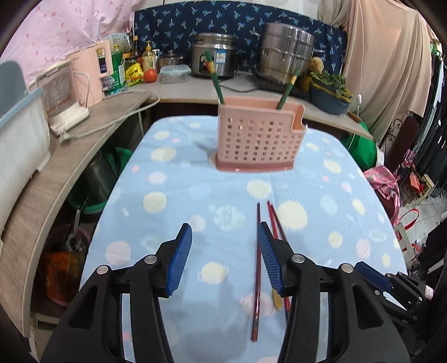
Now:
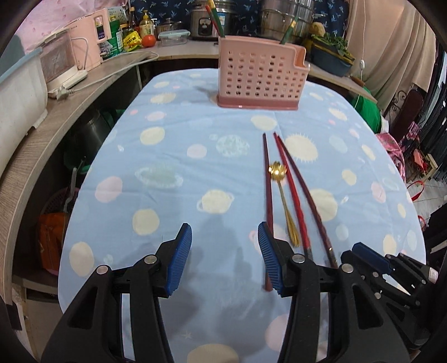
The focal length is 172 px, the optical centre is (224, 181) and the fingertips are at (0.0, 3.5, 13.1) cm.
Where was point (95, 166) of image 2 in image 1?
[102, 226]
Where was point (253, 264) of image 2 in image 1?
[242, 321]
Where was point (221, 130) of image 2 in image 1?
[218, 200]
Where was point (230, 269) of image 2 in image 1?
[223, 325]
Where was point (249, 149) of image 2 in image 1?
[244, 221]
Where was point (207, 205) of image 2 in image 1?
[205, 276]
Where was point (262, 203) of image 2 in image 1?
[252, 274]
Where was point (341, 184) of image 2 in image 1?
[327, 248]
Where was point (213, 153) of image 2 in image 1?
[211, 226]
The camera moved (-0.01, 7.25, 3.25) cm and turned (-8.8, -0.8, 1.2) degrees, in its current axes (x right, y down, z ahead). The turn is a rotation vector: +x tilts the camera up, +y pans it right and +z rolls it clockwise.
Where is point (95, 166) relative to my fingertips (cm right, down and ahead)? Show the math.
In image 1: (102, 226)
Lens distortion: too large to triangulate
Depth by eye ≈ 22.9 cm
Right of the camera ≈ -21.6 cm
Down from the camera ≈ -2.5 cm
From the fingertips = (right, down, depth) - fingertips = (-21.6, -2.5, 22.9) - (0.0, 3.5, 13.1) = (-21.6, -6.0, 9.8) cm
Between the fingers? no
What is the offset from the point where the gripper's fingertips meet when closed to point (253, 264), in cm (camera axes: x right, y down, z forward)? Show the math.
In image 1: (242, 321)
Lens distortion: too large to triangulate
Depth by eye ≈ 16.6 cm
Right of the camera ≈ 3.1 cm
Down from the camera ≈ 8.9 cm
From the fingertips = (right, down, depth) - fingertips = (3.1, 8.9, 16.6) - (0.0, 3.5, 13.1) = (3.1, 5.4, 3.5) cm
Between the fingers? no
